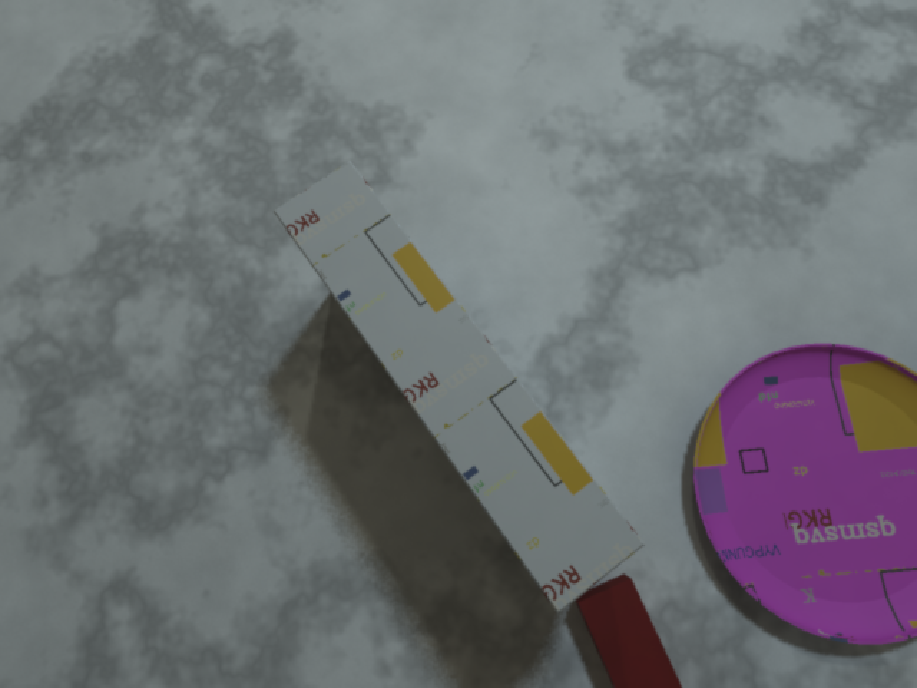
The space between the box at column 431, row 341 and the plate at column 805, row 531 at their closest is 0.056 m.
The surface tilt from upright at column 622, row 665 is 90 deg.
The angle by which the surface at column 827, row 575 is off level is 0 deg.
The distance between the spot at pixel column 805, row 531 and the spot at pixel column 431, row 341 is 0.243 m.
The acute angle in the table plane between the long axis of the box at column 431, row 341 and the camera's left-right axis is 54 deg.
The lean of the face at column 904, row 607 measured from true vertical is 68 deg.
